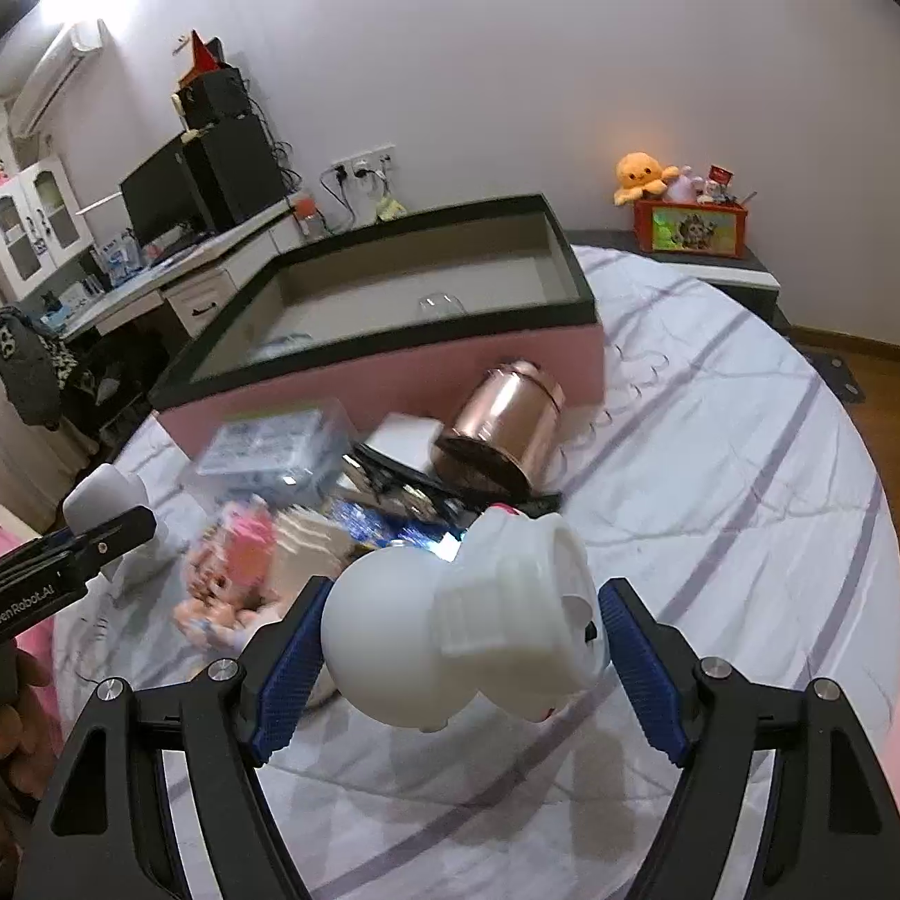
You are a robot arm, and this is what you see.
Q1. Can you estimate how wide the copper canister actually is?
A1. Somewhere near 1.6 inches.

